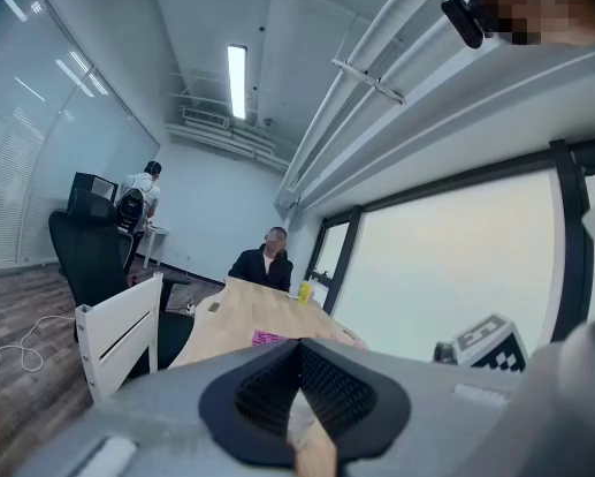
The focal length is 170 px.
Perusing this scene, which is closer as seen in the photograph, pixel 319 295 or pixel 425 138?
pixel 425 138

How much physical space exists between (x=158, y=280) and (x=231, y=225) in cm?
303.9

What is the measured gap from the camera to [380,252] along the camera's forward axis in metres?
1.37

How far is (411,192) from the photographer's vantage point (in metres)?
1.14

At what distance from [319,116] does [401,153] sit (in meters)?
0.59

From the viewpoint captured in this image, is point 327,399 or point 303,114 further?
point 303,114

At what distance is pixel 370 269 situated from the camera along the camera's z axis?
1.43 m

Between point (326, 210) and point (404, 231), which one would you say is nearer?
point (404, 231)

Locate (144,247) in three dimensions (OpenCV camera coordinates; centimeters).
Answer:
(-296.1, 13.2, 268.7)

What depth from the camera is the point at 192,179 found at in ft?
10.37

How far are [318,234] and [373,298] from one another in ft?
4.90

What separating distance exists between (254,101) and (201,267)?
10.379 ft

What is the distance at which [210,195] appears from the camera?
324.8 centimetres

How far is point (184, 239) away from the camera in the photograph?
306.5 cm

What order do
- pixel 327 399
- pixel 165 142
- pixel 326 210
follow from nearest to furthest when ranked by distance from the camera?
pixel 327 399, pixel 326 210, pixel 165 142

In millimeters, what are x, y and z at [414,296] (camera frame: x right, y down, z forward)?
(738, 355, 938)

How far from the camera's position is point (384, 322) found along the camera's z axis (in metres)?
1.08

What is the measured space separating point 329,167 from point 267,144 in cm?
182.4

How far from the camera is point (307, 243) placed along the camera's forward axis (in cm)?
259.3

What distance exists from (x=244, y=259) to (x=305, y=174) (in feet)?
3.86

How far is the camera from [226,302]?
0.76m

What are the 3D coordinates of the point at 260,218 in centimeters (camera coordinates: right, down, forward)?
(-75.4, -41.8, 350.5)

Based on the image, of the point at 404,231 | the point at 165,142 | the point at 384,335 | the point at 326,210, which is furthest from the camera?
the point at 165,142
